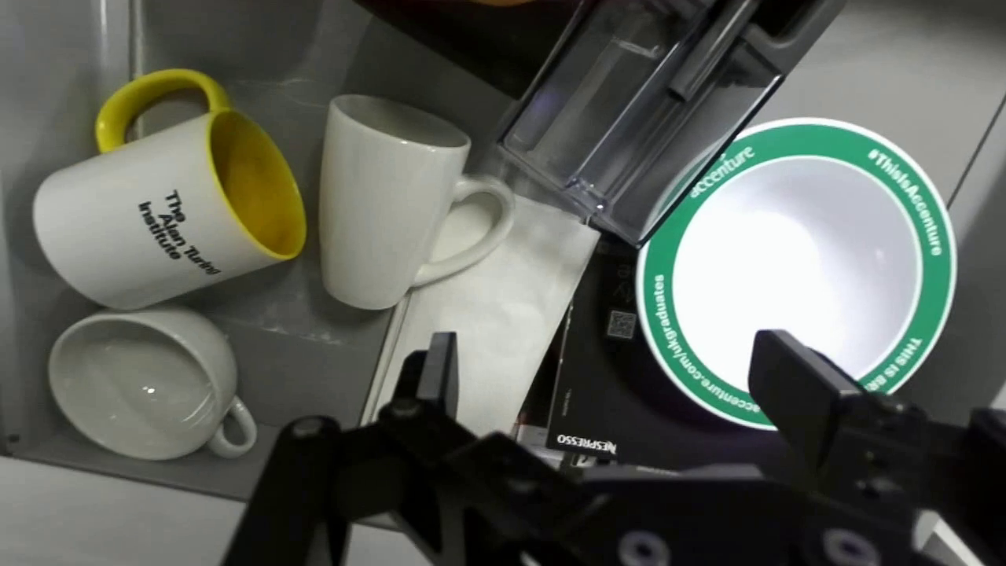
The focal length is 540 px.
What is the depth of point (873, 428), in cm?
10.7
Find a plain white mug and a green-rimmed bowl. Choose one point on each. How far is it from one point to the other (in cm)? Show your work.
Plain white mug: pixel (390, 208), depth ≈ 26.2 cm
Green-rimmed bowl: pixel (801, 267), depth ≈ 29.8 cm
Difference in the image plane ≈ 22.3 cm
Depth difference = 29.8 - 26.2 = 3.6 cm
Total distance = √(difference in the image plane² + depth difference²) = √(22.3² + 3.6²) = 22.6 cm
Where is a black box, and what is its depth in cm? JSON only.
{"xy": [585, 402], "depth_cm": 33.4}
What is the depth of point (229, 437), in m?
0.354
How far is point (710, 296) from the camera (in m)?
0.290
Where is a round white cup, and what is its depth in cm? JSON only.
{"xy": [145, 381], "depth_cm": 34.6}
